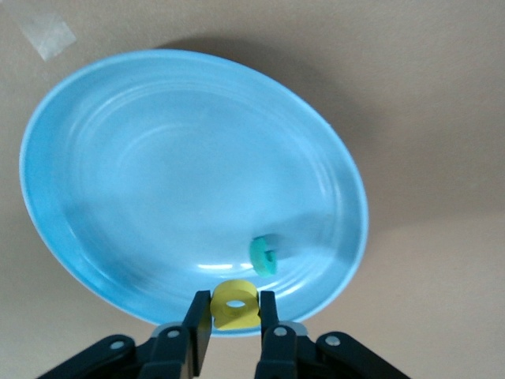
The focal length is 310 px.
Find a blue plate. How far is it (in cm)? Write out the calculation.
Location: (118, 158)
Edges: (22, 190), (362, 182)
Size in pixels = √((362 - 22)² + (190 - 182)²) = 340 px
Real size ≈ 18.3 cm
Depth = focal length · real size / size in pixels = 310 · 18.3 / 340 = 16.7 cm
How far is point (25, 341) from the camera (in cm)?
30.1
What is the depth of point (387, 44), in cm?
14.0
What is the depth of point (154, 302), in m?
0.229
